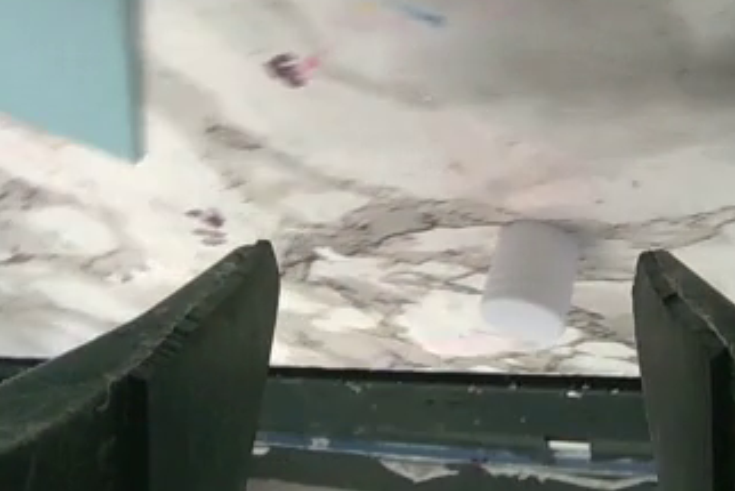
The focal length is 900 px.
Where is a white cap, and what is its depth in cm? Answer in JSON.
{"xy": [535, 268], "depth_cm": 19.7}
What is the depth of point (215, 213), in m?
0.236
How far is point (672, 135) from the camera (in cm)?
16.7
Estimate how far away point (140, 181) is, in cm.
23.2
